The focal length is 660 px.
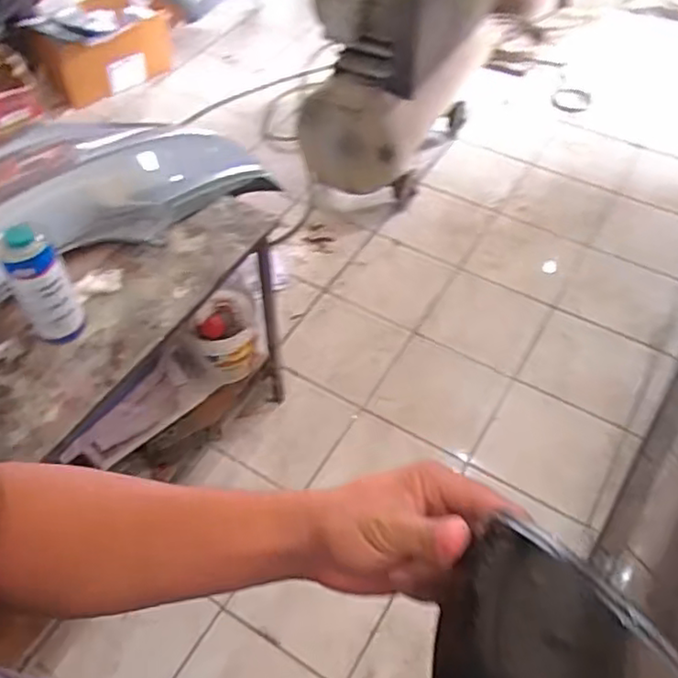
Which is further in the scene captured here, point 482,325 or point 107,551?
point 482,325

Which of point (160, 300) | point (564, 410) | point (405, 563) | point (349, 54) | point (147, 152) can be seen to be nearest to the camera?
point (405, 563)

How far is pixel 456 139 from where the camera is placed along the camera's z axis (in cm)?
274.4

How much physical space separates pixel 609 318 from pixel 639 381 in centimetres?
27.4

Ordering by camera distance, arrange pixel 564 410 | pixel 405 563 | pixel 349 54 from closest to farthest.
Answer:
pixel 405 563 → pixel 564 410 → pixel 349 54

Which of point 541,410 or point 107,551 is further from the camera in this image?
point 541,410

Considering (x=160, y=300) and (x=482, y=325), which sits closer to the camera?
(x=160, y=300)

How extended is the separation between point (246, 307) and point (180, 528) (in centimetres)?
128.3

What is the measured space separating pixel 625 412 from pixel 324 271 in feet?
3.277

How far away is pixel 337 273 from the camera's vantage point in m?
2.183

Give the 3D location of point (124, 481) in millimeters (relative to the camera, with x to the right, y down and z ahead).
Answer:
(-142, 94, 426)

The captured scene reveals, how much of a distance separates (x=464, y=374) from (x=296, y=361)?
0.508m

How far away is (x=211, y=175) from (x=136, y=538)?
110.0cm

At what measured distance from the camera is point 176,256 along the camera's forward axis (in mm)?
1266

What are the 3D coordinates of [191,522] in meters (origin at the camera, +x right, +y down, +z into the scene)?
(-0.091, 0.113, 0.402)

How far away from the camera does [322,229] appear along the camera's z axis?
2322mm

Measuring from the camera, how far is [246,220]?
1.321 m

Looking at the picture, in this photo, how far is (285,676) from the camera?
1.403 m

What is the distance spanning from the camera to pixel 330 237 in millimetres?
2320

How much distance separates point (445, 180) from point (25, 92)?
1.598 m

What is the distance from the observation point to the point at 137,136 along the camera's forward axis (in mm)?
1428

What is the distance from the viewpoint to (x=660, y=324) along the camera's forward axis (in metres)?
2.170

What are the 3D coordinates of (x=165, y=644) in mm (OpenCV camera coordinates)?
(-385, 677, 1436)
